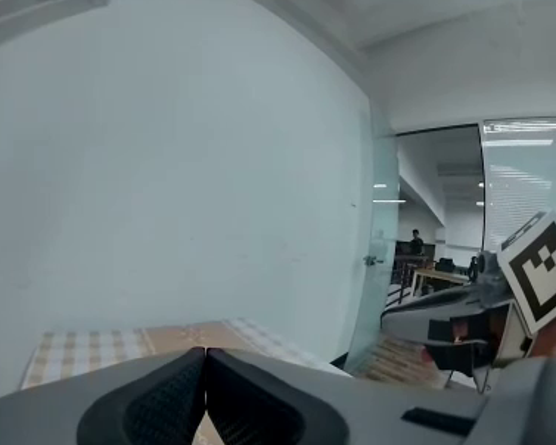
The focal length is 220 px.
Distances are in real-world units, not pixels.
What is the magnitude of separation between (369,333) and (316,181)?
1.572m

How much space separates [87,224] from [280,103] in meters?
1.127

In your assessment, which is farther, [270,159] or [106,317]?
[270,159]

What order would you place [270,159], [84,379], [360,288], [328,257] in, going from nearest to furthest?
[84,379], [270,159], [328,257], [360,288]

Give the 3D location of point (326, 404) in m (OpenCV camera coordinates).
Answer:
(0.019, 0.057, 0.061)

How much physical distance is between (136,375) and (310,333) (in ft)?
5.186

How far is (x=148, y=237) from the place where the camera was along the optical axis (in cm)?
69.1

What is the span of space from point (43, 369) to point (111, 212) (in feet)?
1.682

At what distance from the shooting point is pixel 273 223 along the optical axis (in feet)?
3.790

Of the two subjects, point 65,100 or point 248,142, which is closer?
point 65,100

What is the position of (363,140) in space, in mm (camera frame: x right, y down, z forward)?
(768, -708, 1978)

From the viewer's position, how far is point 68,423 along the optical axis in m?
0.028

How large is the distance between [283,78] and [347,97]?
2.648ft

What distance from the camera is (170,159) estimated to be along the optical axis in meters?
0.753

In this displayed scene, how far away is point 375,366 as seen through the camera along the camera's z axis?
1962mm

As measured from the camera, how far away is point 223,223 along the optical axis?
930 millimetres

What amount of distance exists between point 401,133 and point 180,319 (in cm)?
291.8

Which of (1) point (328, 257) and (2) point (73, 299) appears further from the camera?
(1) point (328, 257)

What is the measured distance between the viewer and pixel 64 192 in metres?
0.482

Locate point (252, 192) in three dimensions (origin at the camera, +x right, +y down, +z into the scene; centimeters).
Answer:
(-11.4, -14.3, 105.3)

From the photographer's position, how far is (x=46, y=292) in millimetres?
425

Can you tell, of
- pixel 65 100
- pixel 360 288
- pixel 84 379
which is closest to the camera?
pixel 84 379

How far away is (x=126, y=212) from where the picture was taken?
63.4 centimetres
